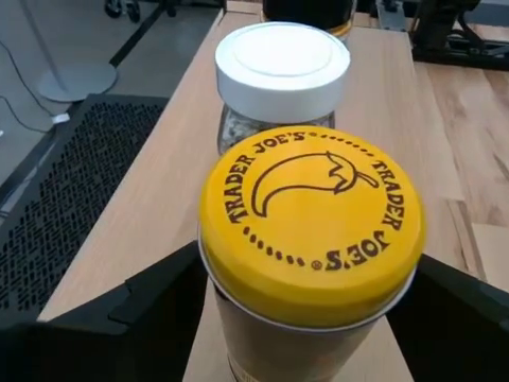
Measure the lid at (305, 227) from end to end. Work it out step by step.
True size ≈ 4.5 cm
Endpoints: (200, 227), (424, 227)
Apparent size = 424 - 200 = 224 px
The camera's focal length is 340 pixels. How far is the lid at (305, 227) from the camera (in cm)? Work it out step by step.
Depth = focal length * true size / apparent size = 340 * 4.5 / 224 = 6.8 cm
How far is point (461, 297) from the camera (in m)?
0.066
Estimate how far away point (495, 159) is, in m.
0.459
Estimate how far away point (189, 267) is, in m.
0.083
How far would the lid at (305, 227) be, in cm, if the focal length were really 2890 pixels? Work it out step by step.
Depth = focal length * true size / apparent size = 2890 * 4.5 / 224 = 58.1 cm
